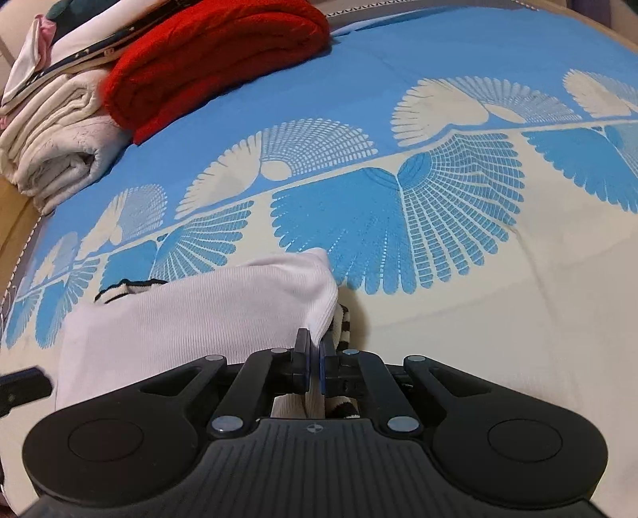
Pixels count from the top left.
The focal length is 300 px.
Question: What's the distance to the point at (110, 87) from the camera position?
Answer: That's 483 mm.

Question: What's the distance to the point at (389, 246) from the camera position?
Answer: That's 234 mm.

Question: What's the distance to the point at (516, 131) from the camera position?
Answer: That's 251 mm.

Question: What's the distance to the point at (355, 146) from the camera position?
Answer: That's 320 mm.

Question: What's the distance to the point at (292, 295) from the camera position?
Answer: That's 156 mm.

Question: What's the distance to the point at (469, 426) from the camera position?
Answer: That's 52 mm.

